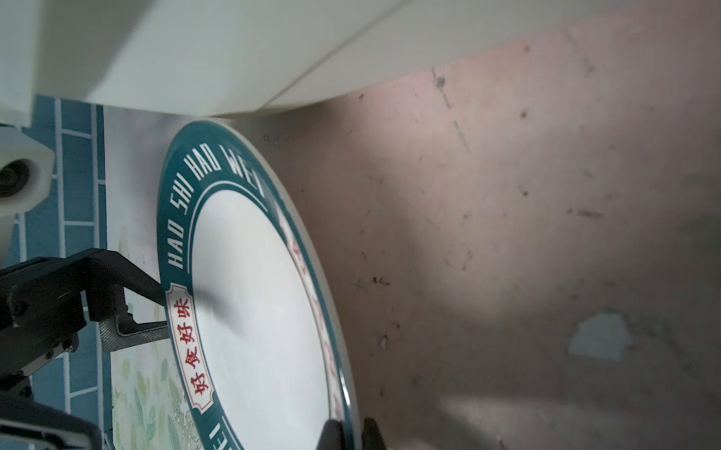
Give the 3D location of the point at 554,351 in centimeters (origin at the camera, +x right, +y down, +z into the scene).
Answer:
(4.6, 2.9, 7.5)

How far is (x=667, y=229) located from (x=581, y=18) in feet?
0.149

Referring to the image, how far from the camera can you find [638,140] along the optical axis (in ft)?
0.222

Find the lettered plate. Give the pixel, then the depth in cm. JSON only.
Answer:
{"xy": [261, 341], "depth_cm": 14.3}

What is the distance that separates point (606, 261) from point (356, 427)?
67 millimetres

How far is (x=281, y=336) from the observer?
0.129 metres

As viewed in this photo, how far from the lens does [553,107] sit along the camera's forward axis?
7.7 centimetres

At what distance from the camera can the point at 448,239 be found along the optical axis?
92 millimetres

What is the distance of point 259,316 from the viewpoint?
14.2cm

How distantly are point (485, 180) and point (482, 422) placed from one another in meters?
0.062

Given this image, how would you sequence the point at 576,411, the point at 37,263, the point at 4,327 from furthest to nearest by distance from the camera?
1. the point at 37,263
2. the point at 4,327
3. the point at 576,411

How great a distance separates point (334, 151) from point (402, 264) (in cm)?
4.9

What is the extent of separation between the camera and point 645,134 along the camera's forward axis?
0.067m

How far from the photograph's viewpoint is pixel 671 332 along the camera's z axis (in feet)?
0.206

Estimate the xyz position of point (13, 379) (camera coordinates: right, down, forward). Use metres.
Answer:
(-0.167, 0.070, 0.137)

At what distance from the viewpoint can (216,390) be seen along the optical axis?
182mm

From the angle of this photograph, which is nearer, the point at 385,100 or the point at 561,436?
the point at 561,436

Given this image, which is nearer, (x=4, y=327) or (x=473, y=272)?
(x=473, y=272)
